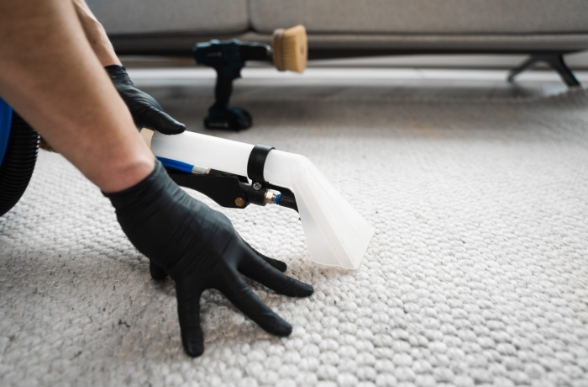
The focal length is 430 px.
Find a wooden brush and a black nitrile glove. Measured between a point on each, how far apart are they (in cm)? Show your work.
Wooden brush: at (290, 49), depth ≈ 81.0 cm
Black nitrile glove: at (198, 254), depth ≈ 34.9 cm
Offset in the image plane ≈ 33.2 cm
Depth offset = 81.0 − 34.9 = 46.1 cm
Straight-line distance = √(offset in the image plane² + depth offset²) = √(33.2² + 46.1²) = 56.8 cm
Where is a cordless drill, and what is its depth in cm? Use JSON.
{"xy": [233, 64], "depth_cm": 83.7}
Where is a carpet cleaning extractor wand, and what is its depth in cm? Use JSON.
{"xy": [267, 188], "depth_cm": 42.2}
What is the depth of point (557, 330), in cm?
35.0
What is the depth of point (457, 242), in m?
0.459
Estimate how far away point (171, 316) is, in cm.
36.8
